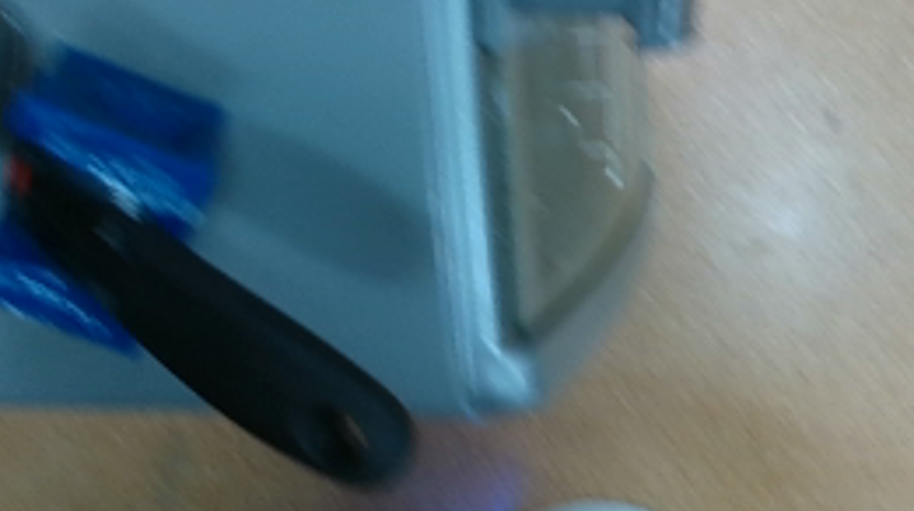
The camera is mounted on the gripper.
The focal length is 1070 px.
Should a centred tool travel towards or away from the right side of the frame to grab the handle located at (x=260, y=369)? Away from
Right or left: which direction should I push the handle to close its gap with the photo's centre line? Right
